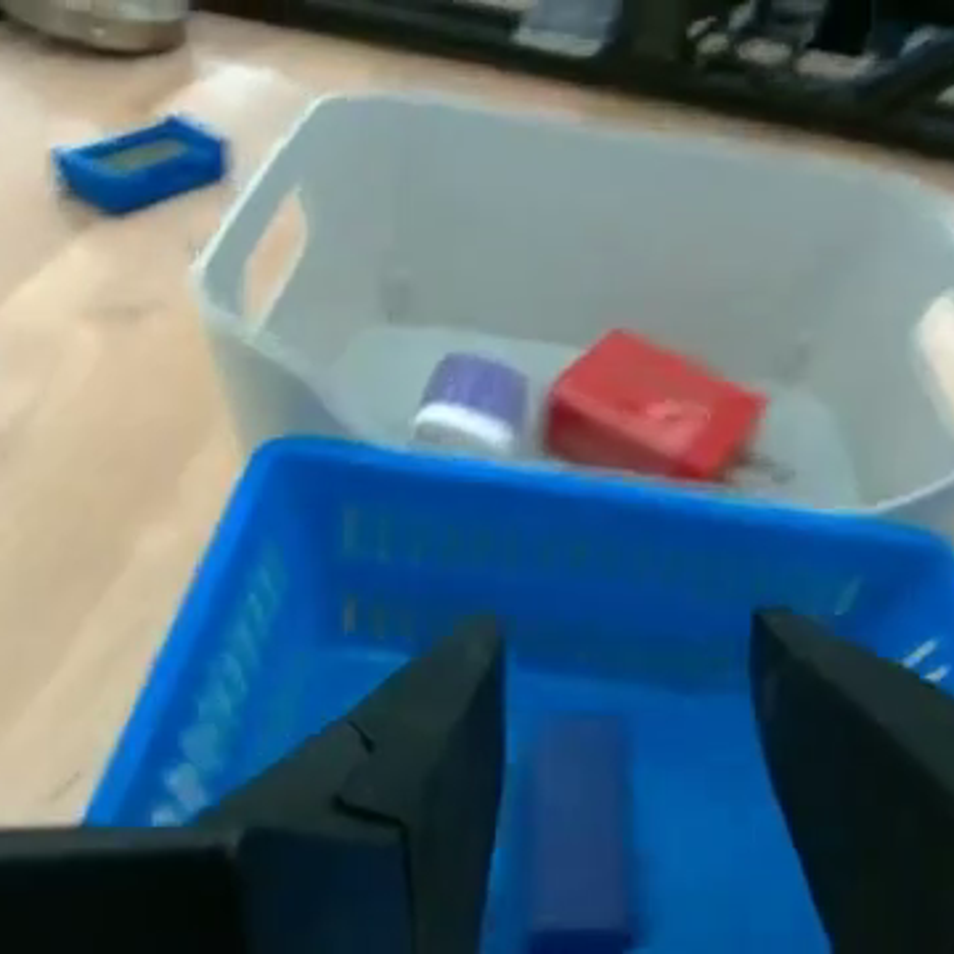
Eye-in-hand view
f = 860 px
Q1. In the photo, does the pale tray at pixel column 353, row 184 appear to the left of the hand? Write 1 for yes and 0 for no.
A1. 1

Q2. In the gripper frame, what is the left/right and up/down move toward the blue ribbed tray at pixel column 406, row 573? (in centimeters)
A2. Left 4 cm, down 3 cm

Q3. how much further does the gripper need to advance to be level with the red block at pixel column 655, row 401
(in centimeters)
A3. Around 15 cm

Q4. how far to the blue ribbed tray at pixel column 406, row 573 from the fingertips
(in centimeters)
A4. Around 9 cm

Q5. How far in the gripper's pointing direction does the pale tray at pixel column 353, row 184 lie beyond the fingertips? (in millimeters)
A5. Around 187 mm

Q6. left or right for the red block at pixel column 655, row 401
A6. Right

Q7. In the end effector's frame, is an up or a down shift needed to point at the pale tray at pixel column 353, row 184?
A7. Up

